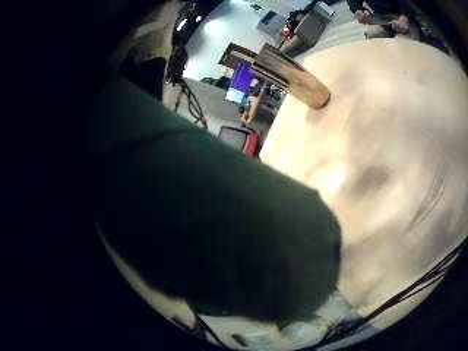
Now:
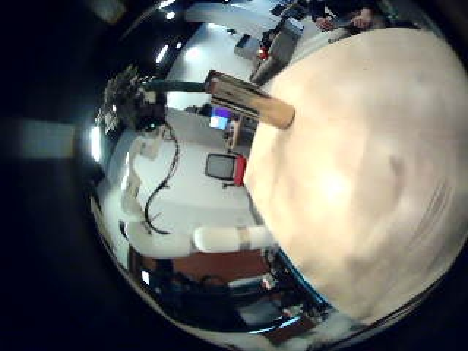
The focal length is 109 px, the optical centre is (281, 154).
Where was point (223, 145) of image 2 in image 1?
[237, 119]
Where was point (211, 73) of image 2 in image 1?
[231, 47]
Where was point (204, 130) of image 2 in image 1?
[218, 102]
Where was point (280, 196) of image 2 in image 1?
[302, 173]
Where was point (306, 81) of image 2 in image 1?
[343, 66]
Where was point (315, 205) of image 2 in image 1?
[340, 184]
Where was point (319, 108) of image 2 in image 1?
[356, 95]
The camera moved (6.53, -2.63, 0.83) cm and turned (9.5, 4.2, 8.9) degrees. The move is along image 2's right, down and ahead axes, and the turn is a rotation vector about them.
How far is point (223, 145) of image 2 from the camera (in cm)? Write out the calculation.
Same point in image 1: (237, 119)
Lens distortion: small
With the camera's turn undone = (237, 119) rotated by (-9.5, -4.2, -8.9) degrees = (226, 145)
Disparity in x = 226 - 223 = 3 px, too small to triangulate
Depth ≈ 225.9 cm
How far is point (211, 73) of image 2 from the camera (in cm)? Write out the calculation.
Same point in image 1: (231, 47)
Lens distortion: too large to triangulate
Depth ≈ 279.2 cm
